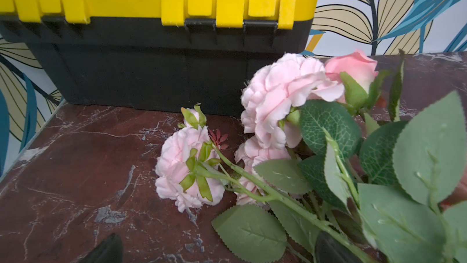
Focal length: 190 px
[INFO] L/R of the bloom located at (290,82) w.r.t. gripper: right
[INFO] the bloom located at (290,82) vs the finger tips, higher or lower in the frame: higher
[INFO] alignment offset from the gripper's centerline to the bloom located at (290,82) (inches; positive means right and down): 2, -2
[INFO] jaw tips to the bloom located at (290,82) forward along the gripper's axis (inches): 3
